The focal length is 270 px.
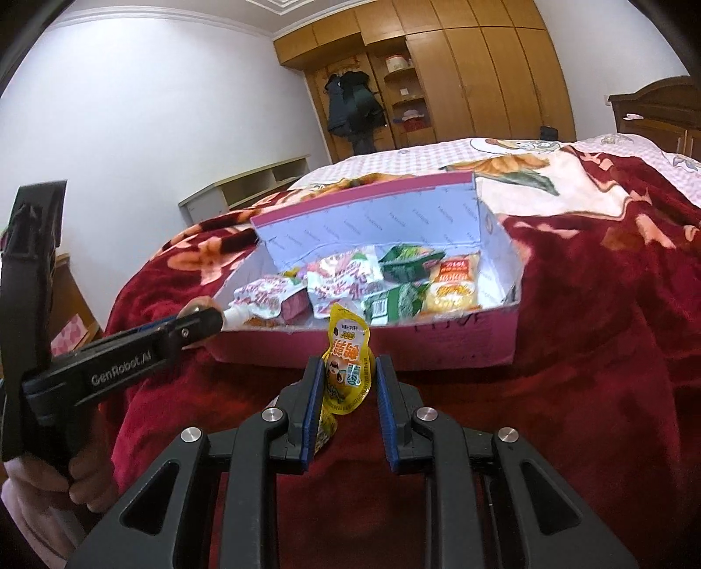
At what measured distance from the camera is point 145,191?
1162mm

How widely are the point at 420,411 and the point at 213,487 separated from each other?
0.07 metres

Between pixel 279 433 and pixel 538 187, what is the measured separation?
598mm

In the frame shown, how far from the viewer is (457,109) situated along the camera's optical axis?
2.09 meters

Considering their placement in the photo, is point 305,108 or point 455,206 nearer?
point 455,206

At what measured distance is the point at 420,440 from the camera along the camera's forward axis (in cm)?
7.1

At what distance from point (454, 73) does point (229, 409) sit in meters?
3.05

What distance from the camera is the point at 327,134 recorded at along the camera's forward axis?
3.15 meters

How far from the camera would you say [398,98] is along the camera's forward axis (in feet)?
8.49

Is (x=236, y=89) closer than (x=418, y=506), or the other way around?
(x=418, y=506)

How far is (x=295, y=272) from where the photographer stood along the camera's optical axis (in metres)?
0.32

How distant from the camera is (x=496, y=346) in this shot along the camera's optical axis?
5.78 inches

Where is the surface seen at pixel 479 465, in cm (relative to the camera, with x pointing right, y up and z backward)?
(3.8, -5.1, -6.2)

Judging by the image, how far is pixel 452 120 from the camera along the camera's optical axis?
2.17m

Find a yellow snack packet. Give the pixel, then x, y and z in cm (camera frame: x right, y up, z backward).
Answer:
(348, 370), at (-0.1, -3.3, -11.2)

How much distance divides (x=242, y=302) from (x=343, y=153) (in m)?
3.57

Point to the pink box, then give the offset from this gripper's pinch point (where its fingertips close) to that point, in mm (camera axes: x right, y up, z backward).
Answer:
(438,346), offset (51, 5, -25)

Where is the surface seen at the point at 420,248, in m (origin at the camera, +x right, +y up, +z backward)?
(0.062, 0.041, -0.237)

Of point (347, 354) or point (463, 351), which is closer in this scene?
point (347, 354)
